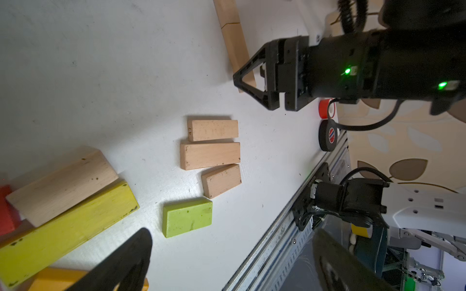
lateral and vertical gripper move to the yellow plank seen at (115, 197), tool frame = 10.8 cm to the left and 2.1 cm down
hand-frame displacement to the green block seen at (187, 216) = 5.4 cm to the left, 7.1 cm down and 7.4 cm forward
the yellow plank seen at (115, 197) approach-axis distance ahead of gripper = 5.2 cm
